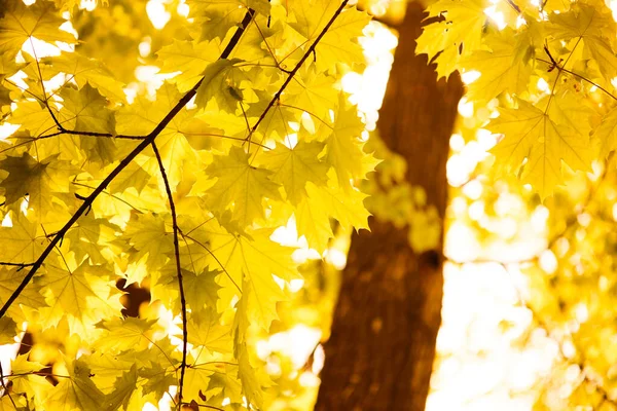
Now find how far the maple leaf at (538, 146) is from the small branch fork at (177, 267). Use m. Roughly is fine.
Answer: 0.48 metres.
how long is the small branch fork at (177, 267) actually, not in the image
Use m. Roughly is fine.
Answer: 0.31 metres.
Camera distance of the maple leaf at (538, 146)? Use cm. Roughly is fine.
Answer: 101 centimetres.
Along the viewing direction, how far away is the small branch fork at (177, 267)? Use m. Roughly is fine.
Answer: 0.95 metres.
